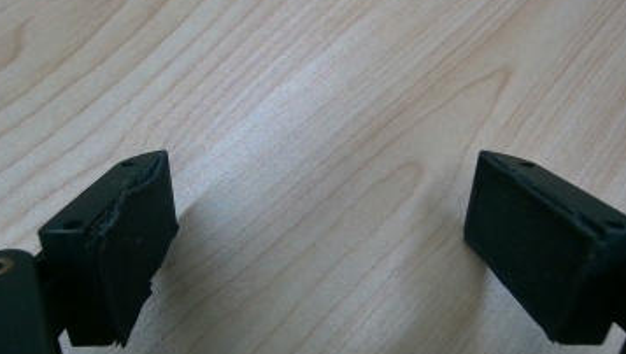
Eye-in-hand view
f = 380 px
The camera sees pixel (107, 291) at a depth of 6cm.
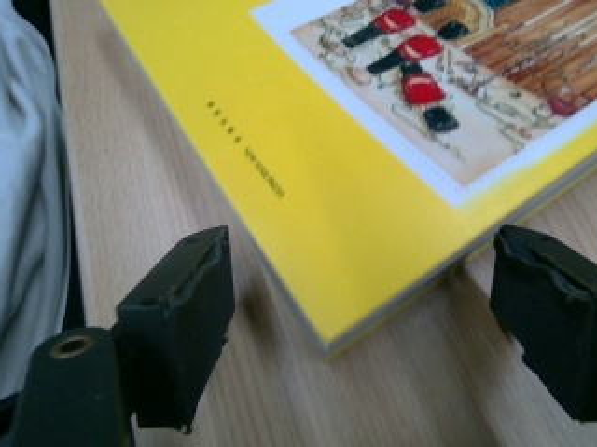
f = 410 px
The camera sees pixel (424, 215) at a depth of 8cm.
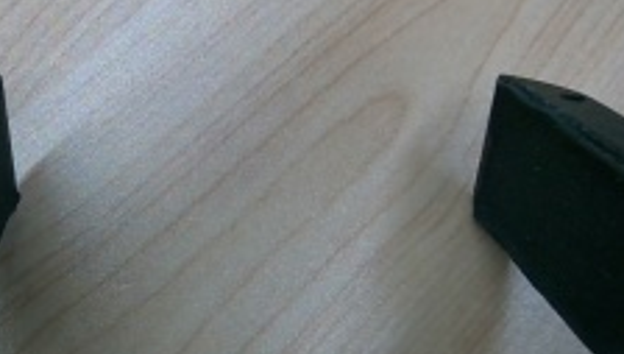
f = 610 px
The camera sees pixel (218, 151) at a depth of 10cm.
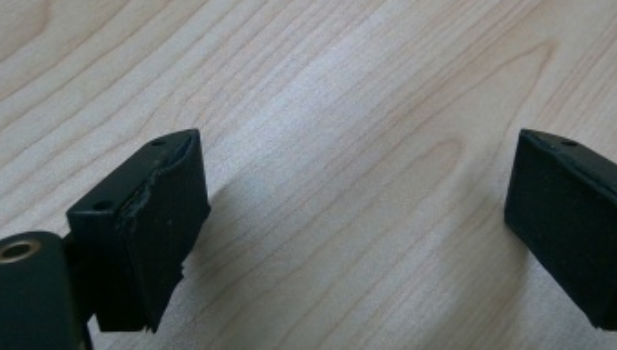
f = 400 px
The camera sees pixel (570, 307) at a depth of 9cm.
